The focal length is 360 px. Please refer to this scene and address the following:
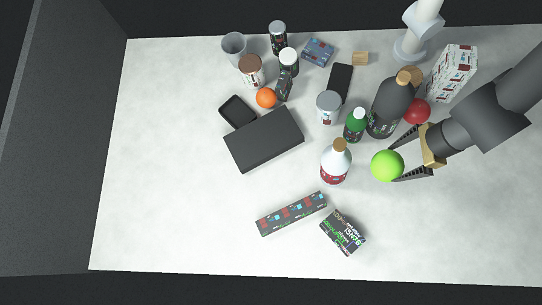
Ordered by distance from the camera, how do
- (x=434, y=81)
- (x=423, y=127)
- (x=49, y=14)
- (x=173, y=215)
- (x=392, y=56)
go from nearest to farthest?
(x=423, y=127) → (x=49, y=14) → (x=434, y=81) → (x=173, y=215) → (x=392, y=56)

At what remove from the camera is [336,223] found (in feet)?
3.215

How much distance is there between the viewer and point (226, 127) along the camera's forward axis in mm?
1169

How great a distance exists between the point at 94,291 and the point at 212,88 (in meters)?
1.463

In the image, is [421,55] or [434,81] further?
[421,55]

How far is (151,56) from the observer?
4.198 feet

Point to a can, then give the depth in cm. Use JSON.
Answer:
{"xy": [328, 108], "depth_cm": 103.3}

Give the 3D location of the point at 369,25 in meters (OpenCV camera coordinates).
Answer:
(0.624, -0.804, 2.286)

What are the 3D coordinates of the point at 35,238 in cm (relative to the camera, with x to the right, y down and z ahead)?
(-56.9, 20.7, 87.8)

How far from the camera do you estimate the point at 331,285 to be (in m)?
1.864

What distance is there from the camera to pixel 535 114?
1075 mm

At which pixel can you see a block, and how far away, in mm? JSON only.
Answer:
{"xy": [360, 58], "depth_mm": 1146}

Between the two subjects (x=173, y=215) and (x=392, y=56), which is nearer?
(x=173, y=215)

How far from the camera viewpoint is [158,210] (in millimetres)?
1113

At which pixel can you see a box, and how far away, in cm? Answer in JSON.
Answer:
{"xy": [317, 52], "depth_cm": 118.2}

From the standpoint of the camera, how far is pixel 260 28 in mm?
2365

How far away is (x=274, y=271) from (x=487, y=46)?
3.166 feet

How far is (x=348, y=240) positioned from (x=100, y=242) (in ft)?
2.431

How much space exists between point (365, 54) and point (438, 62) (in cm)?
22.2

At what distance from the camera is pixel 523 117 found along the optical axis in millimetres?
591
